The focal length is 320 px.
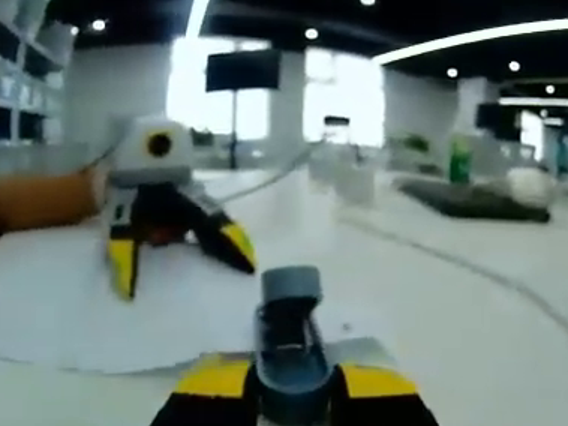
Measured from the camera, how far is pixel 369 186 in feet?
1.89

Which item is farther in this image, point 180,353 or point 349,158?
point 349,158

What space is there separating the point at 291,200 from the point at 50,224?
0.40 meters

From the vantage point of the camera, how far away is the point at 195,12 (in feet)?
10.98

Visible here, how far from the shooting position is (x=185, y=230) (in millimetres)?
312

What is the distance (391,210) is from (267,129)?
4.21 meters

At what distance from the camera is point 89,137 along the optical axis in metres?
3.69

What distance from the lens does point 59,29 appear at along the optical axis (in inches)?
100.30

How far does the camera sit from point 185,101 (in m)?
4.08

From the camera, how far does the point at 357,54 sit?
479.5cm

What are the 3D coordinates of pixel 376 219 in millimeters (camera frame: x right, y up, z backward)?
(131, -9, -436)

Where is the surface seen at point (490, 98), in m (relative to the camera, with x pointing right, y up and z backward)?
(3.534, 2.001, -4.385)

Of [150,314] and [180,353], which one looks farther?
[150,314]

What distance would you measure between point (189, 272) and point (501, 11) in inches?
173.00

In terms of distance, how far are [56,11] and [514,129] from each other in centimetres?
602.1

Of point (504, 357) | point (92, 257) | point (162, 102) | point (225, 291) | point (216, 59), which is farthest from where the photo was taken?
point (162, 102)

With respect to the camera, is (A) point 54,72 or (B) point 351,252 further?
(A) point 54,72

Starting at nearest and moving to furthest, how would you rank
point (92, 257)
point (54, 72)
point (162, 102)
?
point (92, 257), point (54, 72), point (162, 102)

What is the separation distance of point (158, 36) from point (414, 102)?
4.28 metres

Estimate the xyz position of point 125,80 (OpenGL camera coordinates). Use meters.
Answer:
(-2.205, 1.855, -3.766)

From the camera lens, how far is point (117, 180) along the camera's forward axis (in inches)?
10.48

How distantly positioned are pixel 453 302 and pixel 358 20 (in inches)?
185.61

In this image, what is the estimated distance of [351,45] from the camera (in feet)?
15.45
